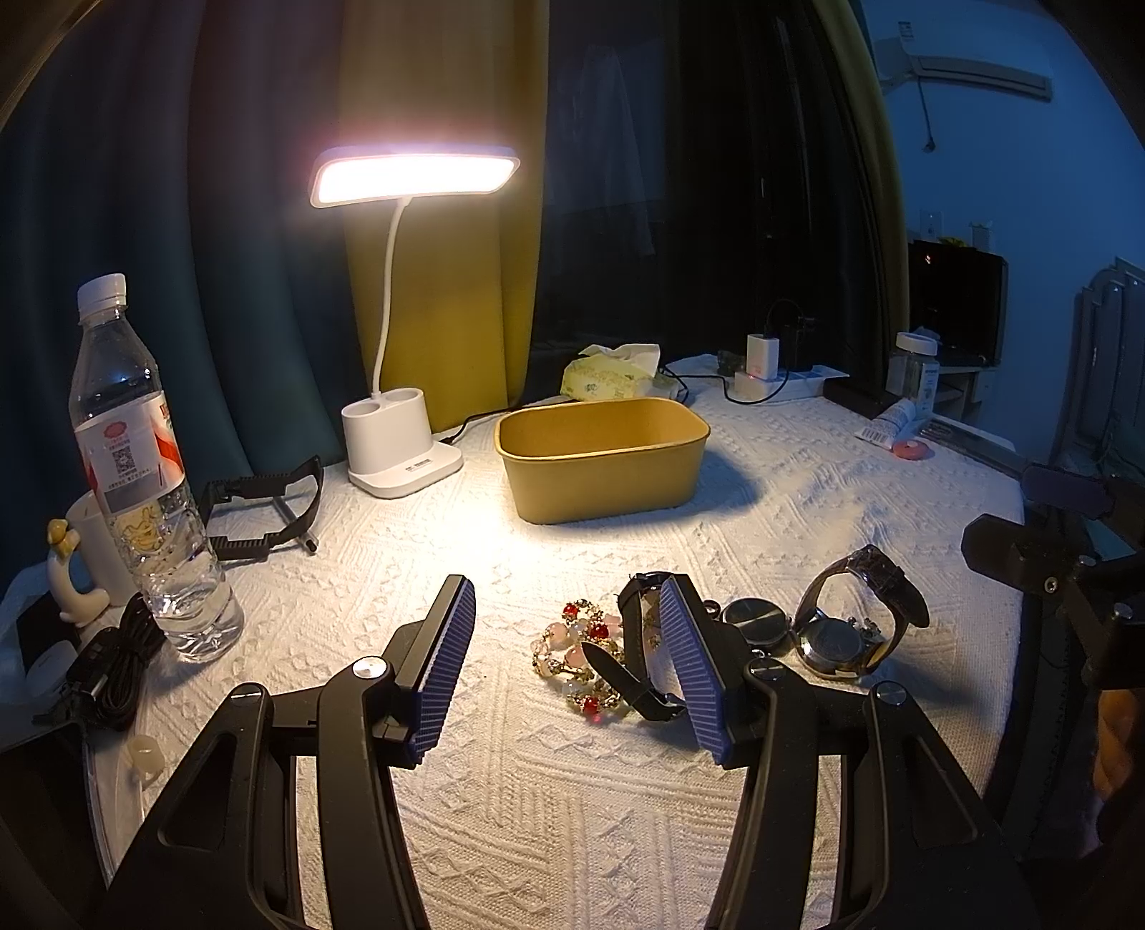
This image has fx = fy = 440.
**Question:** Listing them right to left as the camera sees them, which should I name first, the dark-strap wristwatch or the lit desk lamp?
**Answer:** the dark-strap wristwatch

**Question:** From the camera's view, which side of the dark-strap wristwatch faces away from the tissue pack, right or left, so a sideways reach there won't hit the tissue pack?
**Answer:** right

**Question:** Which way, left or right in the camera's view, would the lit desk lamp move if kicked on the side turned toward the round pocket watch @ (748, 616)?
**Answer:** left

